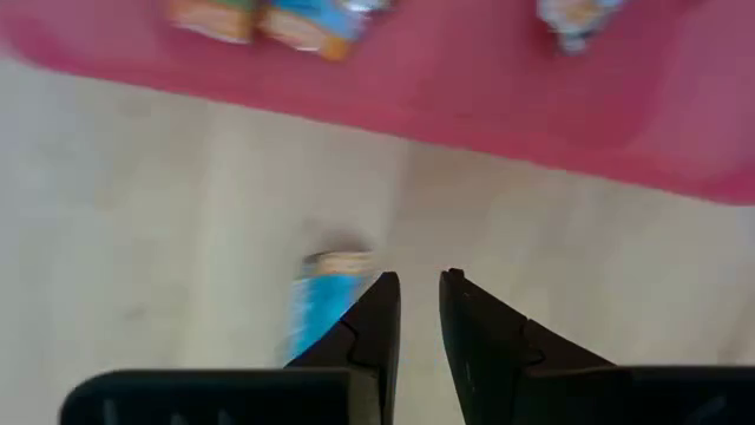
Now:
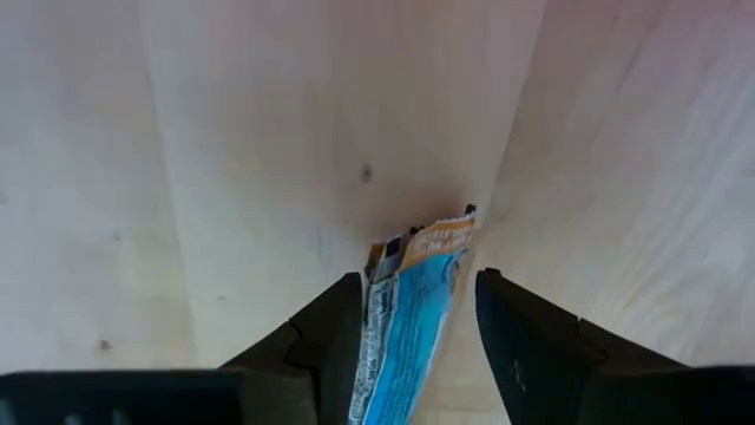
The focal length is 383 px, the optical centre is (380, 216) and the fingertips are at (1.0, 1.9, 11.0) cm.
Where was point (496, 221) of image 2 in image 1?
[387, 253]
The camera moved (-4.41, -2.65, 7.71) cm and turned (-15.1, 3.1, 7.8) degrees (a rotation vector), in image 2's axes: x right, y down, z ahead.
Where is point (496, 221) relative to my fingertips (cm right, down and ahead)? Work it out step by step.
Same point in image 1: (387, 253)
Lens distortion: small
Without the rotation = (387, 253) rotated by (15.1, -3.1, -7.8) degrees = (364, 152)
Shift in x = 364 - 496 = -132 px
Pixels from centre = 364 - 380 = -16 px
Depth = (focal length * move right - pixels from centre * move ahead) / shift = (383 * (-4.41) - (-16) * 7.71) / (-132) = (-1689.03 - (-123.36)) / (-132) = -1565.67 / (-132) = 11.9 cm
Right of the camera = (x - centre x) * depth / focal length = (496 - 380) * 11.9 / 383 = 3.6 cm
Down from the camera = (y - centre y) * depth / focal length = (221 - 216) * 11.9 / 383 = 0.2 cm
Offset = (right, down, depth) - fingertips = (3.6, 0.2, 11.9) - (1.0, 1.9, 11.0) = (2.6, -1.7, 0.9) cm
Is that point where the fingertips would close? maybe
